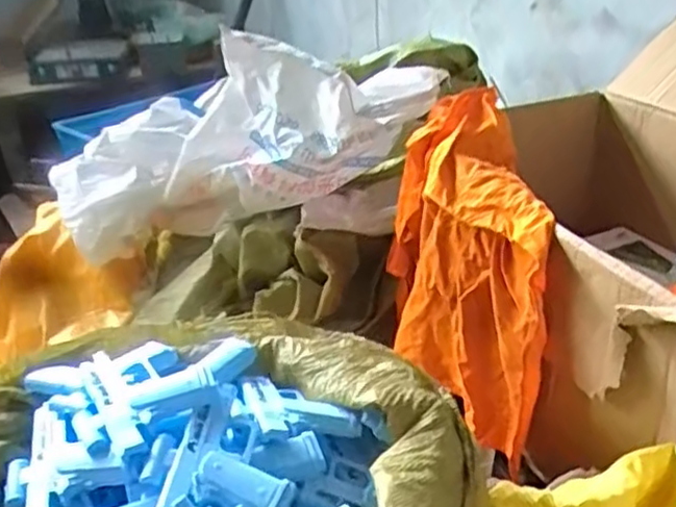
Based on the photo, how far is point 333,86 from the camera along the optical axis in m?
1.16

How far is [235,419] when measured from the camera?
676mm

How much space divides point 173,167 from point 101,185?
138 millimetres

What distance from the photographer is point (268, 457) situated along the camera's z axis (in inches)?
25.70

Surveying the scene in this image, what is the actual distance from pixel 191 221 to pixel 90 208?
0.616ft

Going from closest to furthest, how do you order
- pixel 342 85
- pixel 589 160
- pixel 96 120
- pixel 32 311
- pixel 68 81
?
pixel 342 85
pixel 589 160
pixel 32 311
pixel 96 120
pixel 68 81

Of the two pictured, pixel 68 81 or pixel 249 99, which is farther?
pixel 68 81

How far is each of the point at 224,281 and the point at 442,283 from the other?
0.46 metres

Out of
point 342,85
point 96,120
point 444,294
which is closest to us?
point 444,294

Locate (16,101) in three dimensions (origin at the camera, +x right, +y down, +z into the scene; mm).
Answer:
(-1160, -548, 2564)

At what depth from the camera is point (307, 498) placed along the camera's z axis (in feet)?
2.08

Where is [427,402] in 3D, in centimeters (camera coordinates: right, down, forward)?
(8.3, 13.8, 66.1)

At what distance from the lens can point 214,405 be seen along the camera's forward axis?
66.3cm

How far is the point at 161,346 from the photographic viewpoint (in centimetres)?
76.8

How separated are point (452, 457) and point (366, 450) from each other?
9.5cm

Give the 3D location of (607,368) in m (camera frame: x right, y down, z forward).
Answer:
(0.307, 0.130, 0.812)

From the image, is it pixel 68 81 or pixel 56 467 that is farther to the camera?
pixel 68 81

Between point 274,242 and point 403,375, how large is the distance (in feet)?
1.86

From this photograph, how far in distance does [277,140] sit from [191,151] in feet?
0.68

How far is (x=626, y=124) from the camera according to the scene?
1237mm

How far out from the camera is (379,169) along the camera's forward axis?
129.3 cm

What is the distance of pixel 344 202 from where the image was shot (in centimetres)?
131.1

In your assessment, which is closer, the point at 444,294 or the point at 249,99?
the point at 444,294
